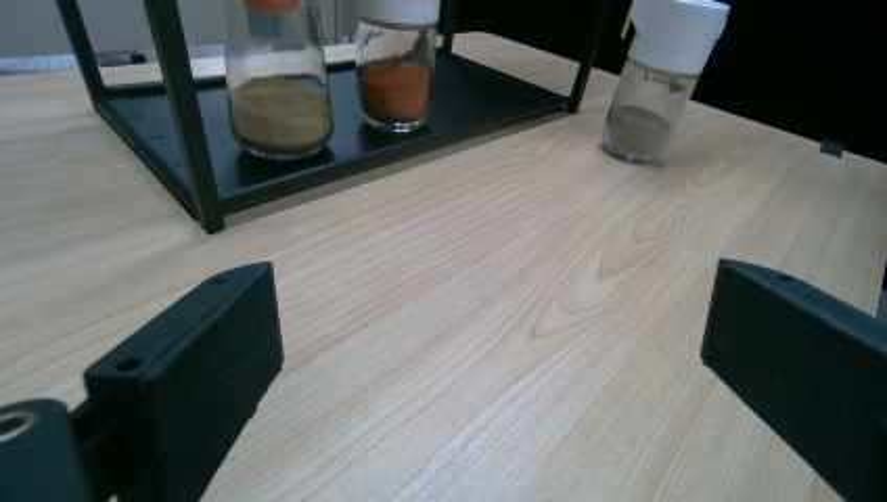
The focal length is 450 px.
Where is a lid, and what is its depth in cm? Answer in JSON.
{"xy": [678, 26], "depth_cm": 33.2}
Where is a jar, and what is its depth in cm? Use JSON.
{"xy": [275, 61], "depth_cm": 26.9}
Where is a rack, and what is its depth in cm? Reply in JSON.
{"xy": [482, 90], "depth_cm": 48.2}
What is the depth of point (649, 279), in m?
0.271
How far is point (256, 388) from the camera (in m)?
0.083
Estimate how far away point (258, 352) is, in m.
0.082
